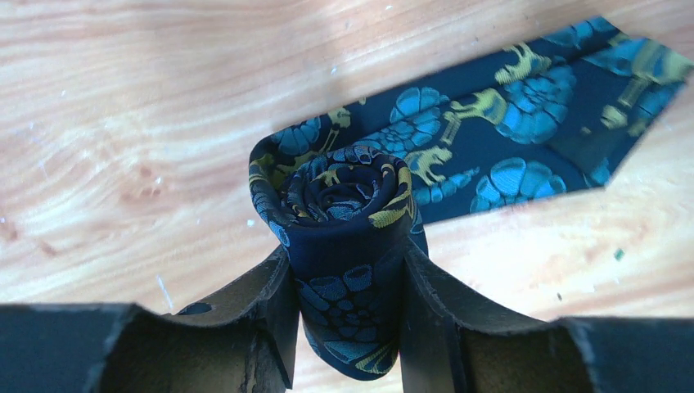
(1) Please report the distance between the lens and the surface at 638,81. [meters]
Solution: 0.152 meters.
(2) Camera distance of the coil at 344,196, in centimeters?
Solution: 12.8 centimeters.
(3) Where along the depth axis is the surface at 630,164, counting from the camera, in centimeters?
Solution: 17.6 centimeters.
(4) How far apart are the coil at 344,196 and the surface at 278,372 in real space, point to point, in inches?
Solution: 2.5 inches.
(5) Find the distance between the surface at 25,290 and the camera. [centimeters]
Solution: 20.5 centimeters.
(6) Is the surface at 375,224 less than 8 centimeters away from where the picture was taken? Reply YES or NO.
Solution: NO.
